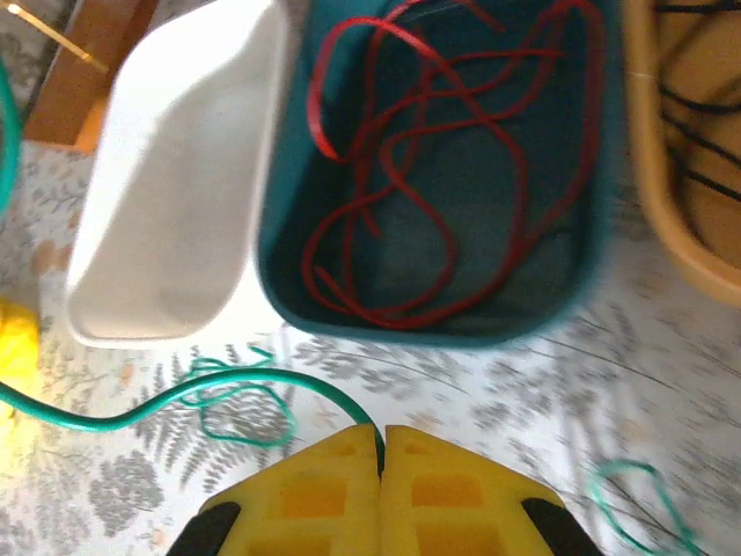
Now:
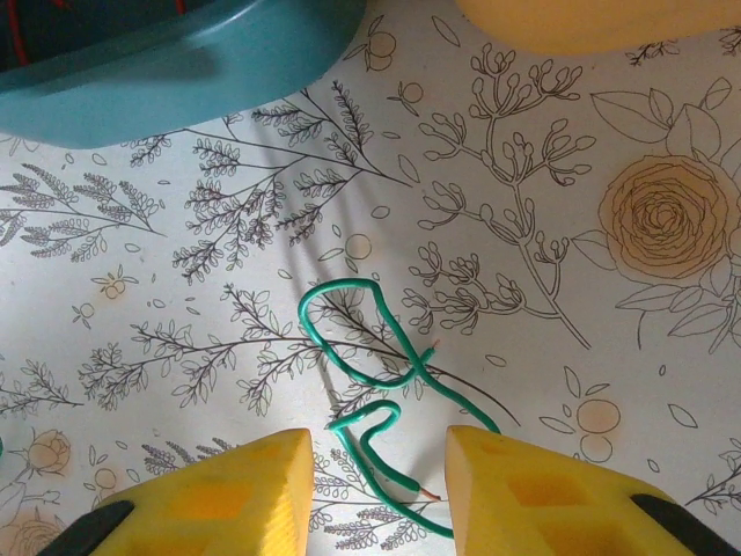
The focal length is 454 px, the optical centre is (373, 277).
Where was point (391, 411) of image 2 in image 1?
out of view
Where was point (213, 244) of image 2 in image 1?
[505, 407]
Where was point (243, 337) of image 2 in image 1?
hidden
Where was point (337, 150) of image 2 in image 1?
[613, 353]
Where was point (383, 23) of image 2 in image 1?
[655, 266]
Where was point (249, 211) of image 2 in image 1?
[536, 387]
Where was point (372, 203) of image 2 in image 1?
[642, 399]
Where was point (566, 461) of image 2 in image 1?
on the gripper
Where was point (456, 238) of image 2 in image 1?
[721, 442]
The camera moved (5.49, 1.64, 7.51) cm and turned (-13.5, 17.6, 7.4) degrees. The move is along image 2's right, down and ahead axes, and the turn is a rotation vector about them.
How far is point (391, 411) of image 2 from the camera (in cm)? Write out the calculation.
Match in image 1: out of view, so can't triangulate
Estimated depth ≈ 15.1 cm
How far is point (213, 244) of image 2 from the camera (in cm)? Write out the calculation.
Match in image 1: (505, 407)
Lens distortion: small
With the camera's turn undone = (505, 407) rotated by (13.5, -17.6, -7.4) degrees = (367, 285)
Shift in x = 367 - 213 = 154 px
Pixels from centre = 367 - 373 = -6 px
Depth = (focal length · move right - pixels from centre · move ahead) / shift = (454 · 5.49 - (-6) · 7.51) / 154 = (2492.46 - (-45.06)) / 154 = 2537.52 / 154 = 16.5 cm
